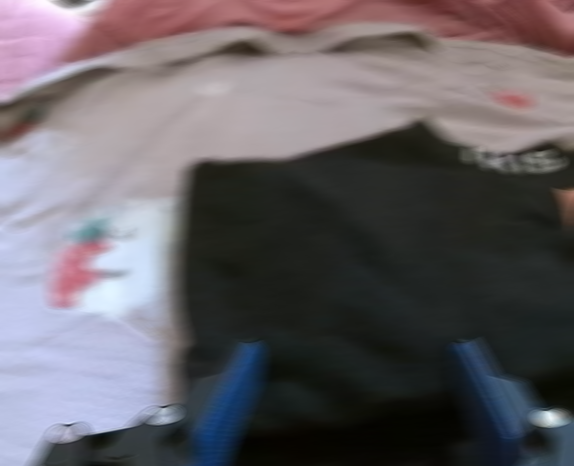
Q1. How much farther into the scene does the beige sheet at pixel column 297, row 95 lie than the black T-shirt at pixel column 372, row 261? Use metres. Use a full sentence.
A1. The depth of the beige sheet at pixel column 297, row 95 exceeds that of the black T-shirt at pixel column 372, row 261 by 0.183m.

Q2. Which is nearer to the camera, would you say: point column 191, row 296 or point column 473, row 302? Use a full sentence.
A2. Measured from the camera, the closer of point column 191, row 296 and point column 473, row 302 is point column 473, row 302.

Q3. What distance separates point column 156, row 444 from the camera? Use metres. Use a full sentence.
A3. The range from the camera to point column 156, row 444 is 0.064m.

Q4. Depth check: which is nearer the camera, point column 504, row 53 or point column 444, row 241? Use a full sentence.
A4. Comparing point column 504, row 53 and point column 444, row 241, the smaller distance from the camera belongs to point column 444, row 241.

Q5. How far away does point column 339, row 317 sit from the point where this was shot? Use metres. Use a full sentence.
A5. The picture puts point column 339, row 317 at a depth of 0.121m.

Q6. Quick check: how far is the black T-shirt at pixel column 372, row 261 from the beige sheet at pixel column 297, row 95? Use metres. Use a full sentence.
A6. The distance from the black T-shirt at pixel column 372, row 261 to the beige sheet at pixel column 297, row 95 is 0.233m.

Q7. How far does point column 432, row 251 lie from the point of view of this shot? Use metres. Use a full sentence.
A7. The camera sees point column 432, row 251 at a depth of 0.139m.

